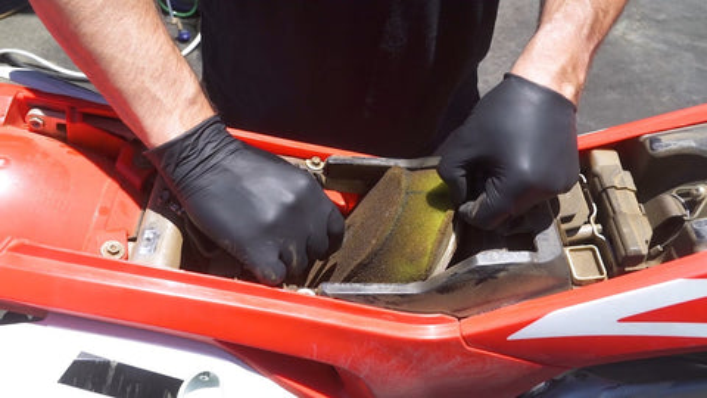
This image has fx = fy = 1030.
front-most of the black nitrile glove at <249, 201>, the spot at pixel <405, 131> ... The black nitrile glove at <249, 201>
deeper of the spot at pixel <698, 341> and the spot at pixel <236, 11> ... The spot at pixel <236, 11>
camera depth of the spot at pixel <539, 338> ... 86.7cm
